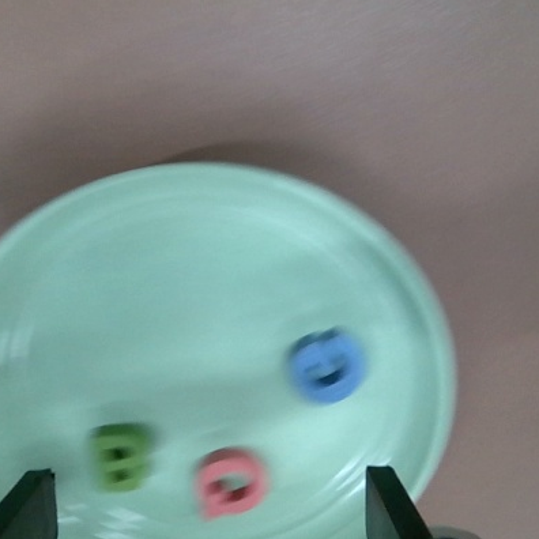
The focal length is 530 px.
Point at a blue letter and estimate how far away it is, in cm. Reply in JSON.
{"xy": [325, 366], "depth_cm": 22.2}
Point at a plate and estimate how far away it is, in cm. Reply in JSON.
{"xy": [79, 297], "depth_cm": 21.2}
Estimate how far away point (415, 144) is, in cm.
19.9
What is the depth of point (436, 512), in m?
0.258
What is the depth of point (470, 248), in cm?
21.3
